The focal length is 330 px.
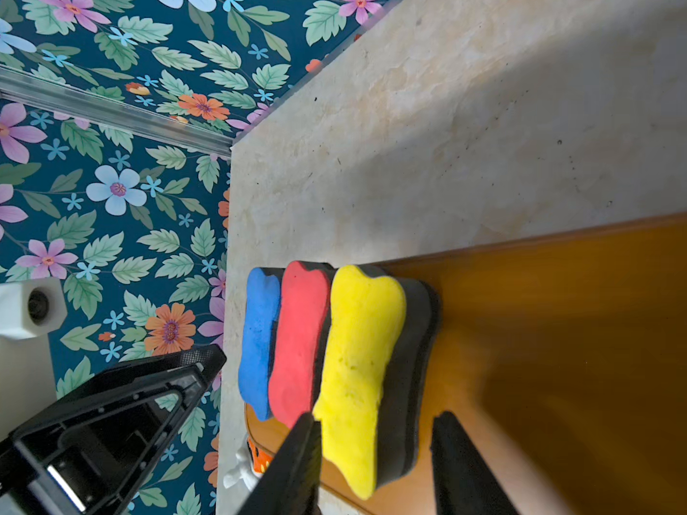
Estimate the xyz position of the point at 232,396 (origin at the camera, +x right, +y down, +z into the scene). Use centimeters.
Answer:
(-19.7, 23.2, 60.9)

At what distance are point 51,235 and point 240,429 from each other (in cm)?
45.5

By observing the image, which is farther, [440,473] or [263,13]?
[263,13]

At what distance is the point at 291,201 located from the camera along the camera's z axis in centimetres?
49.1

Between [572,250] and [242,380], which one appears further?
[242,380]

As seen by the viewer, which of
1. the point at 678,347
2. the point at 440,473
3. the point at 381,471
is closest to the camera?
the point at 678,347

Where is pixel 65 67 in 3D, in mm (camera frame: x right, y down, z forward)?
(-443, -284, 540)

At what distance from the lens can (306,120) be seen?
1.566ft

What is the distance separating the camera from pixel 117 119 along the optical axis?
64.6cm

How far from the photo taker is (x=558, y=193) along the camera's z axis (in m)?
0.212

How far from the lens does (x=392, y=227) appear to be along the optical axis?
13.00 inches

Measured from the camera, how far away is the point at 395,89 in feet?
1.113

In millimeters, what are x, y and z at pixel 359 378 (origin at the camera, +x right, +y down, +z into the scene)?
(6, 38, 112)

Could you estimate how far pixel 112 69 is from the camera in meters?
0.539

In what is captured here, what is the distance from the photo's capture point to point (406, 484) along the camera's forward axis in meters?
0.122

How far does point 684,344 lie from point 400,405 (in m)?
0.076

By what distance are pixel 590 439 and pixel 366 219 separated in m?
0.296

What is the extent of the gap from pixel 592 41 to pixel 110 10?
1.788 feet

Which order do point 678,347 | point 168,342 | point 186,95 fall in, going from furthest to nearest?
point 168,342, point 186,95, point 678,347

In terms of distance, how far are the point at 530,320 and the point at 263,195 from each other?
1.737 feet

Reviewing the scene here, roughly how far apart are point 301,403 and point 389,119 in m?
0.290

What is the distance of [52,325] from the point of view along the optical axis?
21.1 cm

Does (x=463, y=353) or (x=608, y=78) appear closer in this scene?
(x=463, y=353)
